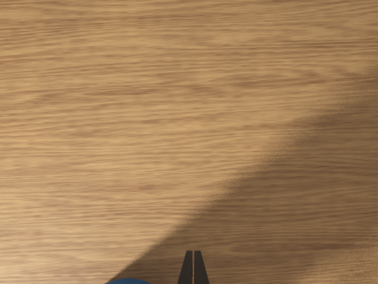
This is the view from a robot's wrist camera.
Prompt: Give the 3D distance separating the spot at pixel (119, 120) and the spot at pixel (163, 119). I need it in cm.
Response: 3.8

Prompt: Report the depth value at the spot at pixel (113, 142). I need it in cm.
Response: 20.7

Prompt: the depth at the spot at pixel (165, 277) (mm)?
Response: 212

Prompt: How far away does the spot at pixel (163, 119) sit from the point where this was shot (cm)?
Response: 20.6

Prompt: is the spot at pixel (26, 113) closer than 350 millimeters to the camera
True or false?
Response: true

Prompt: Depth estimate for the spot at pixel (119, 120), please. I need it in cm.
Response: 20.6

